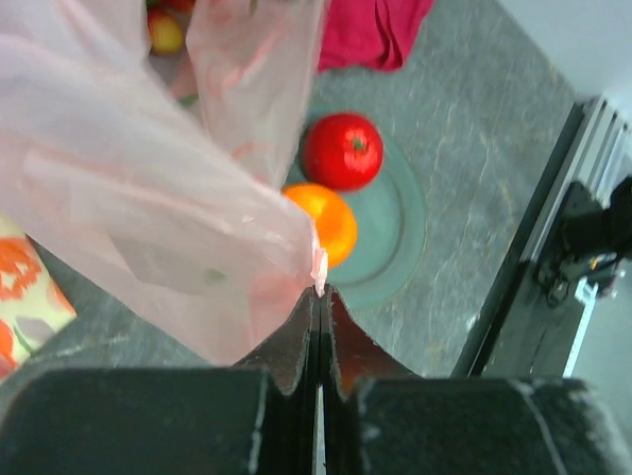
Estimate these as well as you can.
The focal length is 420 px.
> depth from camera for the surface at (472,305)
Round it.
19 inches
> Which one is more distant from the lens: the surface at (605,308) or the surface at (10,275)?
the surface at (605,308)
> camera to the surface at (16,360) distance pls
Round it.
11 inches
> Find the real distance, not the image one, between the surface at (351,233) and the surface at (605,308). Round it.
18 inches
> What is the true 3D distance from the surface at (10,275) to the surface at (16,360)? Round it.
2 inches
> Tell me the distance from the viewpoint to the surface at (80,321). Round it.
13 inches
